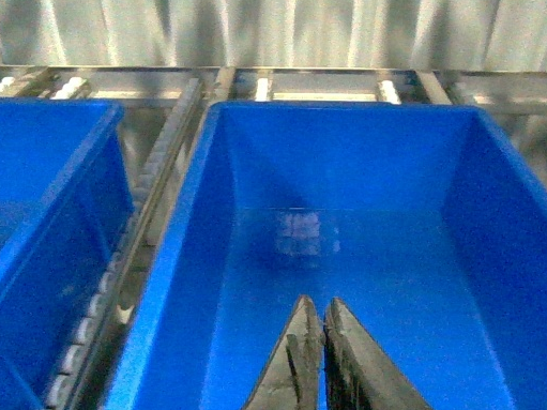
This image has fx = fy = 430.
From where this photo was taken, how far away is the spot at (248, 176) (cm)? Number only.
63.6

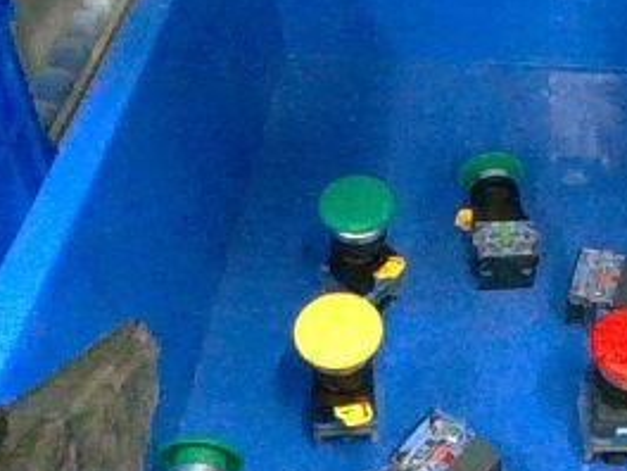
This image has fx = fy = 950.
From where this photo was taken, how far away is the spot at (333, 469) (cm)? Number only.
44.0

